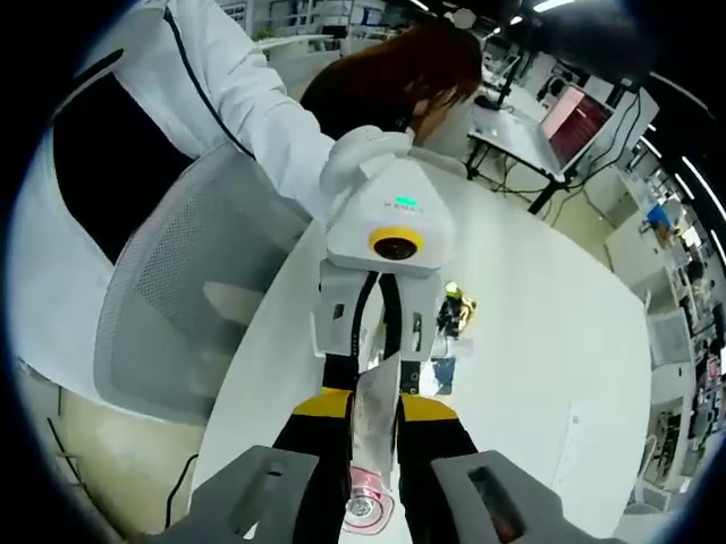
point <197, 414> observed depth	22 centimeters.
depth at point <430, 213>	11 centimeters.
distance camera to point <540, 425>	29 centimeters.
